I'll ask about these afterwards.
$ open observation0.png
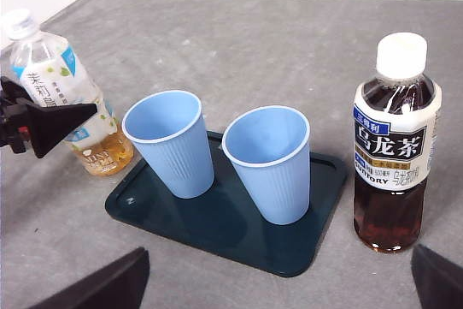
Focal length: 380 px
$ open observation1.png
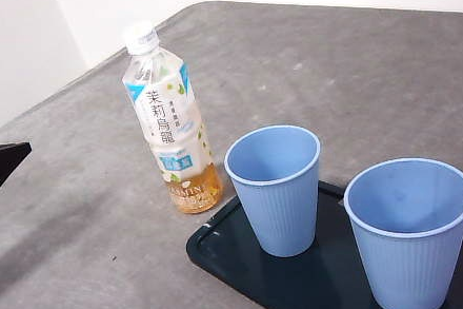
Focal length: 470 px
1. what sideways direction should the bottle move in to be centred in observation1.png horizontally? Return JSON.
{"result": "right"}
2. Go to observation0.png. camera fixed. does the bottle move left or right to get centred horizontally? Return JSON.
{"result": "left"}
